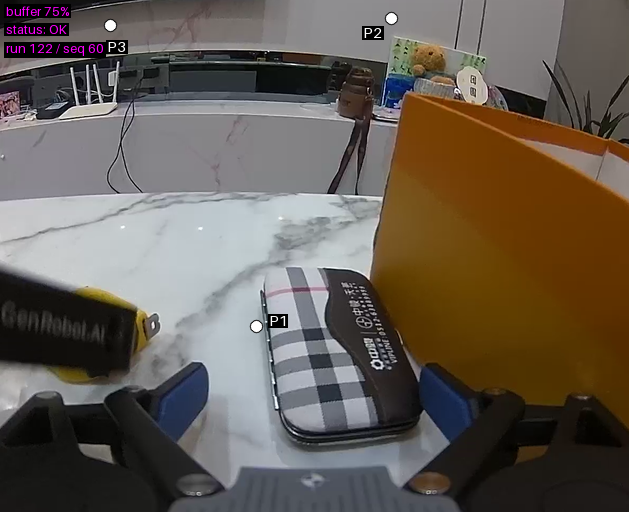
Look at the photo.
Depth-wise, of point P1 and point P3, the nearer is point P1.
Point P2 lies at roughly 1204 mm from the camera.
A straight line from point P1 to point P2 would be 1366 mm long.
